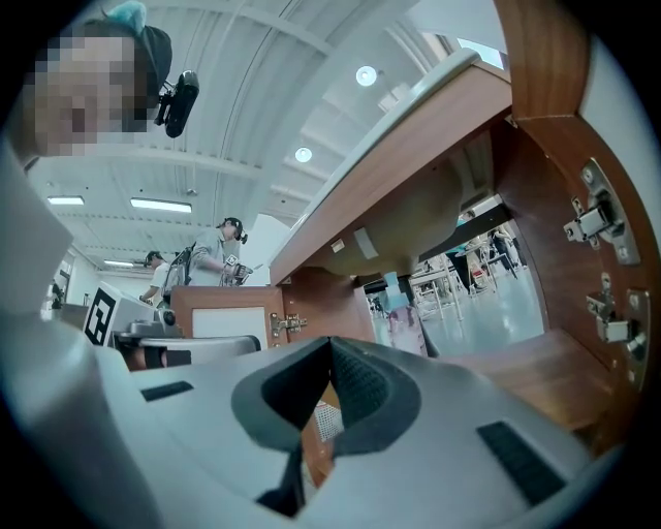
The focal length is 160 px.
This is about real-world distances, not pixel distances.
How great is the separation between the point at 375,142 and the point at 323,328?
0.47 metres

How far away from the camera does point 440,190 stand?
0.19 m

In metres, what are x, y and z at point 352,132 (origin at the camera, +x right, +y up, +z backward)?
(0.816, 4.442, -4.415)

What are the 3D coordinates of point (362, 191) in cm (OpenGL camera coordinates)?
(4.0, 8.5, -17.6)

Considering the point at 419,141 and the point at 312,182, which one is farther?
the point at 312,182

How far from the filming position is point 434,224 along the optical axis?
0.23 m

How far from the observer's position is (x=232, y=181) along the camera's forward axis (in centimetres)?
220.0

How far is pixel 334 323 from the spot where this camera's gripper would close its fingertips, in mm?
412

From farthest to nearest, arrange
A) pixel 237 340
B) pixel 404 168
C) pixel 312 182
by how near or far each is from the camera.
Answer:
pixel 312 182, pixel 404 168, pixel 237 340

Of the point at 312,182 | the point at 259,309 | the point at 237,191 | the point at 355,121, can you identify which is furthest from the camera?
the point at 312,182

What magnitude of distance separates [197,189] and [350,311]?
315.4cm

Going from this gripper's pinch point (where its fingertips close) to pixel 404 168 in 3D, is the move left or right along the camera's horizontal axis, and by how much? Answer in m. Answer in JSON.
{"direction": "right", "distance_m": 0.082}

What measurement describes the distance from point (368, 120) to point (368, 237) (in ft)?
19.86

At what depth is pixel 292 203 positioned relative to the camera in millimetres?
7225

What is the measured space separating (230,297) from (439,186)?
462 millimetres

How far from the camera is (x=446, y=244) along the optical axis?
1.222ft

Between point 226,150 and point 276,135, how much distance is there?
0.75 m

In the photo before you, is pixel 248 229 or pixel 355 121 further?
pixel 355 121

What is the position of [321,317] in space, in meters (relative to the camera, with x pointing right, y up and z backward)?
(-0.022, -0.173, -0.472)

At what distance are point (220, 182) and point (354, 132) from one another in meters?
4.73

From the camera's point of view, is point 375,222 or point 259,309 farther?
point 259,309

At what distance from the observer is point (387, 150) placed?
0.15 meters

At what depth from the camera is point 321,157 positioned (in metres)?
5.22

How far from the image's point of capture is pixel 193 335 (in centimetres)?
25.9

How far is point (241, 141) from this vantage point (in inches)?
64.37

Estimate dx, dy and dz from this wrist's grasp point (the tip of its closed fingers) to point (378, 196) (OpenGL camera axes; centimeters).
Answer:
(6.1, 12.4, -5.1)

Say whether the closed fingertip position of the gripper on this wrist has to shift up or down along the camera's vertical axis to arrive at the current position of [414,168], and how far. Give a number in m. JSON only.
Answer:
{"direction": "up", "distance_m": 0.142}
